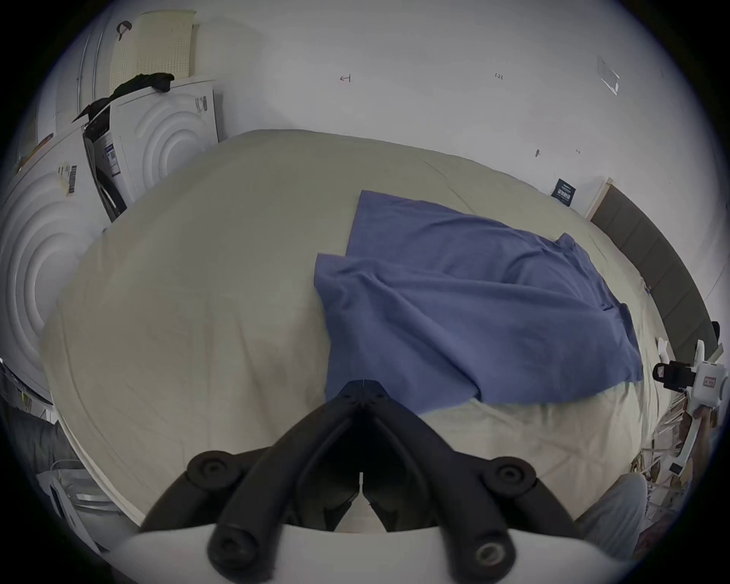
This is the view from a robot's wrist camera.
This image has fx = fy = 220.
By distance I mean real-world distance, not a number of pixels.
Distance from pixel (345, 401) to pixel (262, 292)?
15.6 cm

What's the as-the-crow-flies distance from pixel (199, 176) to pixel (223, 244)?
34.4 cm

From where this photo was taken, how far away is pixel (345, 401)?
8.7 cm

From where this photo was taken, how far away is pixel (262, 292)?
20.1 cm

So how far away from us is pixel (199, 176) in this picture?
37.6 cm

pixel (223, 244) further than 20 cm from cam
yes

